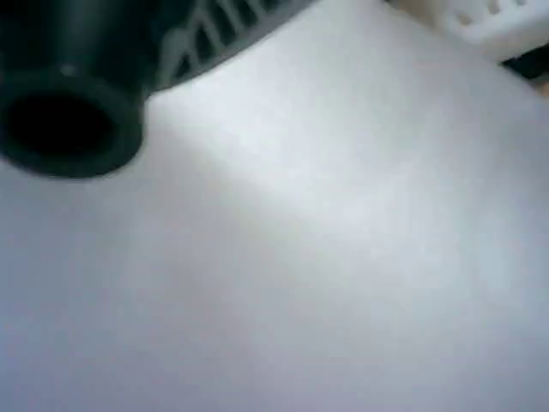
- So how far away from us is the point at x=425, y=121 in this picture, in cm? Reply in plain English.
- The z-distance from the camera to the point at x=425, y=121 is 12.6cm.
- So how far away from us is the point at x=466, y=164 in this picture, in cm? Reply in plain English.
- The z-distance from the camera to the point at x=466, y=164 is 13.2cm.
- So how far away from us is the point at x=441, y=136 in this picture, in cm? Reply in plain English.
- The z-distance from the camera to the point at x=441, y=136 is 12.8cm.
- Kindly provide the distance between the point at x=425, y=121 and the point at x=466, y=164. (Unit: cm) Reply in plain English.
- The segment joining the point at x=425, y=121 and the point at x=466, y=164 has a length of 2.2cm.
